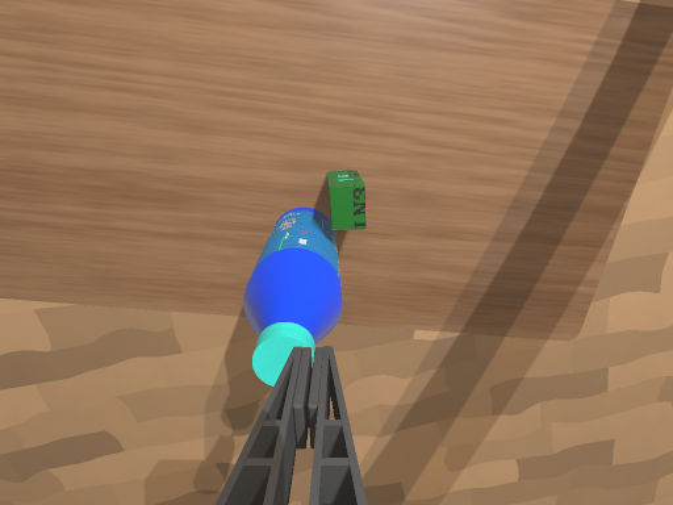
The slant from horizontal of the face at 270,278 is 65°.
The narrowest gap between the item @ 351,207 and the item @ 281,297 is 0.9 cm.
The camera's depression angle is 70°.
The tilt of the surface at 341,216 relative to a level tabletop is 0°.
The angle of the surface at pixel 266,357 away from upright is 90°.
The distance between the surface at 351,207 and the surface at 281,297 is 9.9 cm.
